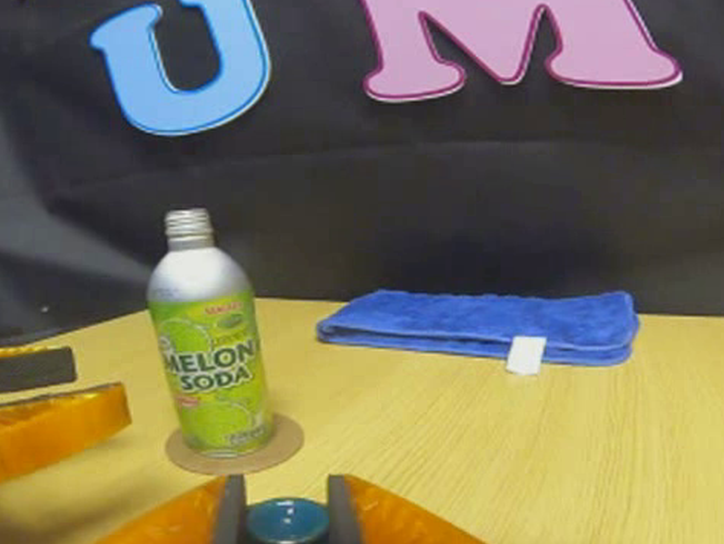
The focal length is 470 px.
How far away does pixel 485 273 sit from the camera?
571mm

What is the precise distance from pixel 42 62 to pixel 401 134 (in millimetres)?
648

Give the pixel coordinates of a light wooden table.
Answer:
(678, 472)

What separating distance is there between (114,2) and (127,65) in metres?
0.149

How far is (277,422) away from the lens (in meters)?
0.329

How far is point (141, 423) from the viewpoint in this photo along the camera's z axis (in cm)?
32.8

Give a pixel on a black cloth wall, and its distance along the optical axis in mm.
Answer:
(463, 183), 526 mm

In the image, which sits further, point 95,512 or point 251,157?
point 251,157

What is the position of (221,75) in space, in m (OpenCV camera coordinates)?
(-0.177, -0.313, 0.560)

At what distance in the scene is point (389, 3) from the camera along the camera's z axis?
439 millimetres

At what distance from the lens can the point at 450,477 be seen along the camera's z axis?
0.241 m

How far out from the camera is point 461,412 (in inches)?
12.73

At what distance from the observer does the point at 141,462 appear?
0.876ft

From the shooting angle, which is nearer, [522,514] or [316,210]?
[522,514]

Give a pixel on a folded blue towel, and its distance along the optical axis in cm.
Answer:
[478,325], 47.3 cm

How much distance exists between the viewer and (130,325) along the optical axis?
694 millimetres

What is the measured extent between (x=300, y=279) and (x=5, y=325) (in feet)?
1.910

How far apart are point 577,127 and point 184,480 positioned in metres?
0.514

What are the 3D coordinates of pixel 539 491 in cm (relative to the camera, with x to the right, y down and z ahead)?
(10.5, 13.0, 21.4)

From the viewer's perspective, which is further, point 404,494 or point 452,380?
point 452,380
